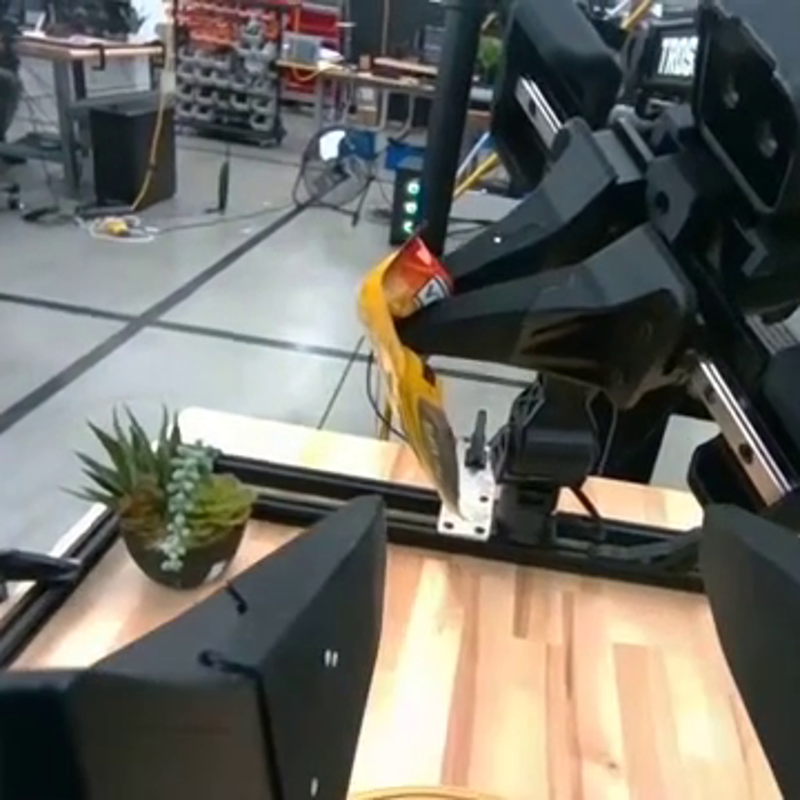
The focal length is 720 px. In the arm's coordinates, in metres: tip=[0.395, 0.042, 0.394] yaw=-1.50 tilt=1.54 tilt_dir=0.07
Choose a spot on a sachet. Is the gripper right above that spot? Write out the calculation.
Sachet: at (412, 367)
Spot straight below the gripper: below the image
Gap right in the image ≈ -0.030 m
Gap up in the image ≈ 0.078 m
Image right, in the arm's axes = (cos(yaw), sin(yaw)) = (cos(-1.50), sin(-1.50)) = (0.071, -0.997)
Image up, in the arm's axes = (-sin(yaw), cos(yaw)) = (0.997, 0.071)
Move = gap right · image right + gap up · image up = -0.030 · (0.071, -0.997) + 0.078 · (0.997, 0.071) = (0.076, 0.035) m
Target = tip + move = (0.395, 0.042) + (0.076, 0.035) = (0.471, 0.077) m
Distance to move = √(0.076² + 0.035²) = 0.084 m
Lined up (within 0.02 m)? 0.084 ≥ 0.02, so no
